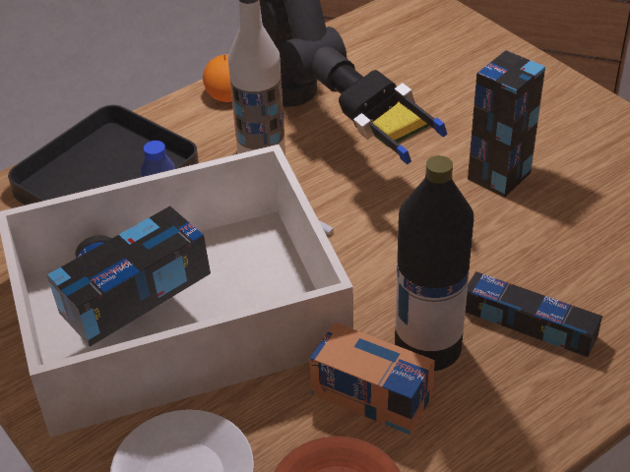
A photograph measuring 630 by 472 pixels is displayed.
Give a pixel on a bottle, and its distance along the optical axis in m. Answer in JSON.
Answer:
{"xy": [433, 266], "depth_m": 1.295}

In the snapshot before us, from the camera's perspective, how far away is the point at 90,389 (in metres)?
1.336

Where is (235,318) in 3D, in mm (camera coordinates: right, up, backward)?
(-96, -99, -1342)

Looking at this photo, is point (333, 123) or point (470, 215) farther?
point (333, 123)

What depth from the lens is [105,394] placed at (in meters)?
1.352

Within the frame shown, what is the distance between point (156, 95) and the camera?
3454mm

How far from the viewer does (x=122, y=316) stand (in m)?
1.394

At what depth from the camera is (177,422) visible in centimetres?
136.1

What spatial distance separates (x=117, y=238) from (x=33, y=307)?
0.639 feet

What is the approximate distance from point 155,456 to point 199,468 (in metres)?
0.058

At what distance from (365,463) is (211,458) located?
0.610 feet

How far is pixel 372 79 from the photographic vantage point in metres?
1.586

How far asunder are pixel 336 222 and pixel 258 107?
0.206 metres

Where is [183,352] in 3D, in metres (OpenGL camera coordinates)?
(-0.160, -0.142, -1.349)

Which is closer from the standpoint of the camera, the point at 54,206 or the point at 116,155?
the point at 54,206

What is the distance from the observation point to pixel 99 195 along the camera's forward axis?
1518 mm

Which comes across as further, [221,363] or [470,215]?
[221,363]

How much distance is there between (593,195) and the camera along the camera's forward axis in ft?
5.451
